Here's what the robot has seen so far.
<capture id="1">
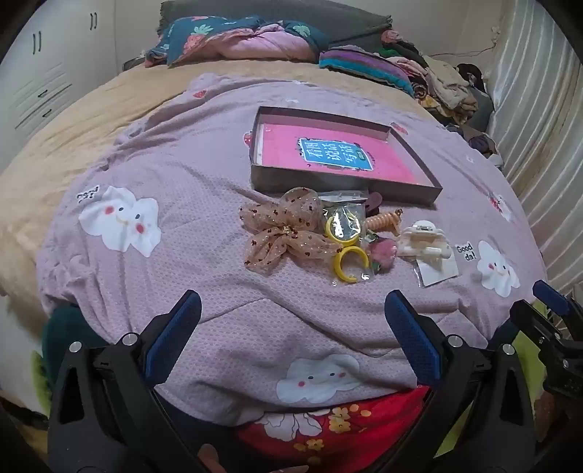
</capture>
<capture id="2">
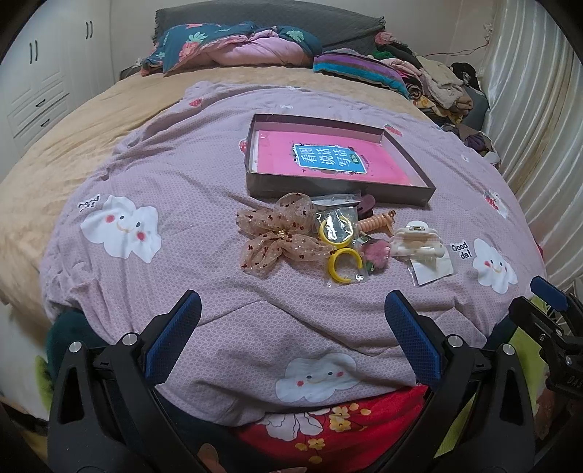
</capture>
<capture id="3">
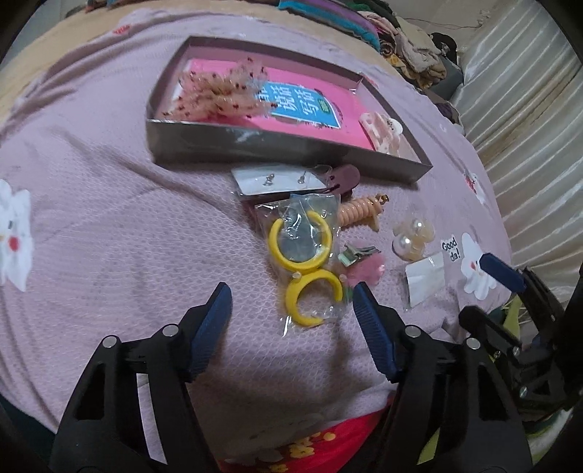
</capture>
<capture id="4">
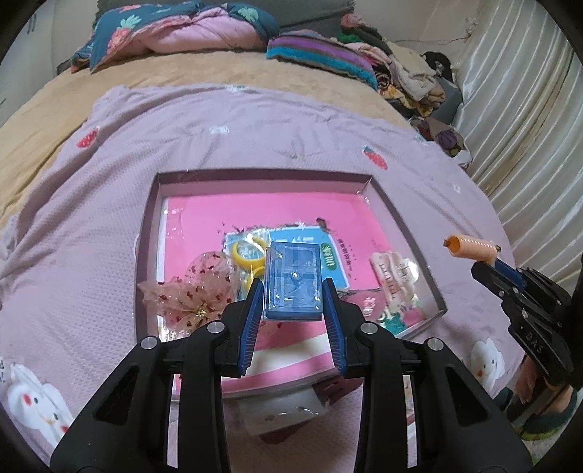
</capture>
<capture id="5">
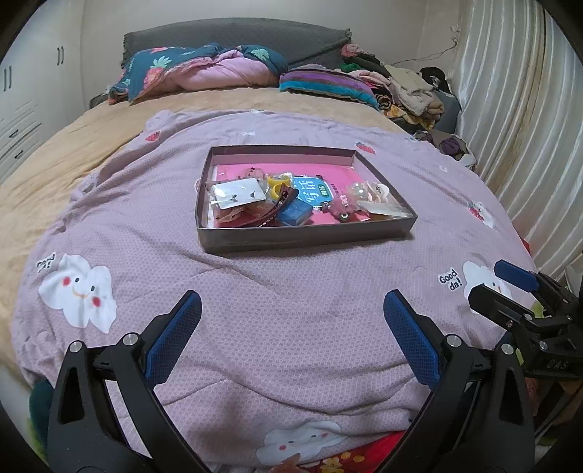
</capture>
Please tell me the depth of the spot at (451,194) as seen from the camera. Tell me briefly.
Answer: Estimated at 0.450 metres.
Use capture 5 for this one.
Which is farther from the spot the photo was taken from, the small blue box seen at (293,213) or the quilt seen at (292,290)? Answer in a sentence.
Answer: It would be the small blue box.
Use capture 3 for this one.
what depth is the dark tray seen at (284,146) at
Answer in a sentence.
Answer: I'd estimate 0.158 metres.
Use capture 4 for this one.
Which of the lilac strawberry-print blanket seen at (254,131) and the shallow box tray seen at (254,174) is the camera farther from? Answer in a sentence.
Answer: It's the lilac strawberry-print blanket.
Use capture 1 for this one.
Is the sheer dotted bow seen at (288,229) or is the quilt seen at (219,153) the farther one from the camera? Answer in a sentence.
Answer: The farther one is the quilt.
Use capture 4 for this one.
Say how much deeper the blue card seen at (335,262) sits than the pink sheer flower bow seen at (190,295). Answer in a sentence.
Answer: The blue card seen at (335,262) is 0.095 metres farther back.
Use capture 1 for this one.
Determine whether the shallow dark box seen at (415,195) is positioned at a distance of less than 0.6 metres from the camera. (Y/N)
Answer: Y
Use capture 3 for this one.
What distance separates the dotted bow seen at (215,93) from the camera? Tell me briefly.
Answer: Depth: 0.163 metres.
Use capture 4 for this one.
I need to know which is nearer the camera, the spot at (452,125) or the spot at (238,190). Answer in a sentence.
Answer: I'd say the spot at (238,190).
